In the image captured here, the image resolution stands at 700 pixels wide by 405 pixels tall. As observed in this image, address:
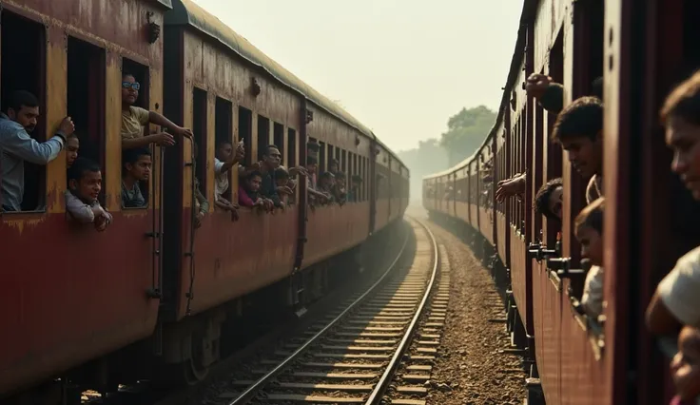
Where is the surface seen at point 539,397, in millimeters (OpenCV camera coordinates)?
(1414, 1456, 6207)

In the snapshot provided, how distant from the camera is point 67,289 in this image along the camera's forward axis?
182 inches

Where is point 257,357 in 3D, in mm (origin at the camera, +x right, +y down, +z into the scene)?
(-1051, 1763, 9445)

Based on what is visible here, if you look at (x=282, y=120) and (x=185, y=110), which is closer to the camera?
(x=185, y=110)

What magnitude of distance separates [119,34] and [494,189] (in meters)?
10.3

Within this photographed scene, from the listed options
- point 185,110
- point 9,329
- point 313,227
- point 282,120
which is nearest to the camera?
point 9,329

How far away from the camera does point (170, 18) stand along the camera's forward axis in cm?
649

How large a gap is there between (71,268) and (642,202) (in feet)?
11.4

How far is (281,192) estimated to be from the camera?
9.75m

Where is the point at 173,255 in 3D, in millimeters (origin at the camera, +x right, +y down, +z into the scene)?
(-1388, 415, 6555)

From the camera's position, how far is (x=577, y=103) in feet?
9.77

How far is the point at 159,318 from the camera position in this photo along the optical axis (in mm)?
6500

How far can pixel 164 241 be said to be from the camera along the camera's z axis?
6543mm

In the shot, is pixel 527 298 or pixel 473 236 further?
pixel 473 236

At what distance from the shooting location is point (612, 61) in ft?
7.55

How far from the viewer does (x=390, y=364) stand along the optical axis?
29.7 ft

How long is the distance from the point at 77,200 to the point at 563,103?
8.77ft

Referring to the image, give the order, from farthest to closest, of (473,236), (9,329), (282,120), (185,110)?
(473,236) → (282,120) → (185,110) → (9,329)

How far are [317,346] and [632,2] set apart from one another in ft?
28.1

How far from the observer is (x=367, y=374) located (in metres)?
8.84

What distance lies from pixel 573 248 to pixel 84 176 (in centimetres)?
275

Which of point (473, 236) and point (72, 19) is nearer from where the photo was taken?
point (72, 19)

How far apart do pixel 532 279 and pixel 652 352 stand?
461cm
